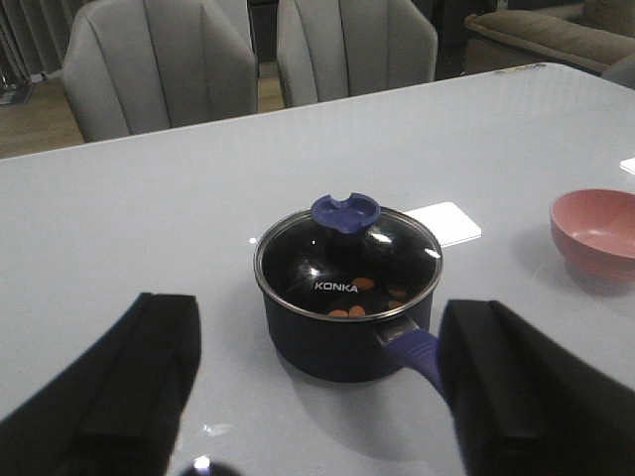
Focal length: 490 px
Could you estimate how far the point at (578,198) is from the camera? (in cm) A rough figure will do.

Its depth is about 56 cm.

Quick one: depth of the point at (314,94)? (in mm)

About 1411 mm.

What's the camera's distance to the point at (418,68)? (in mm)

I'd estimate 1426 mm.

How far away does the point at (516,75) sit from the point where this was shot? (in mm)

1069 mm or so.

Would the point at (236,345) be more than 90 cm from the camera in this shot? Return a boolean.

false

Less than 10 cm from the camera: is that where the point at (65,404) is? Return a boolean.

true

